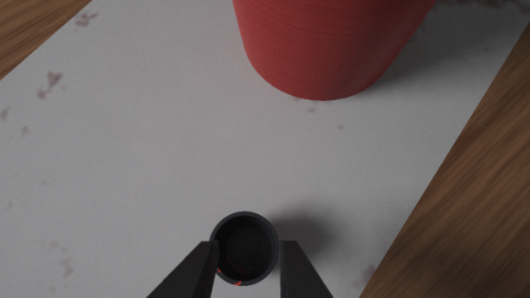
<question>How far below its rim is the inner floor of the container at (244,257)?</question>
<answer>Approx. 2.9 centimeters.</answer>
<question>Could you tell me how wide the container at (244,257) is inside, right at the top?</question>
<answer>Approx. 2.8 centimeters.</answer>
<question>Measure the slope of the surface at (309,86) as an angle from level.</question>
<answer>Approx. 86 degrees.</answer>
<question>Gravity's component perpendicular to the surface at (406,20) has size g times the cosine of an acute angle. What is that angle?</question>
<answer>Approx. 87 degrees.</answer>
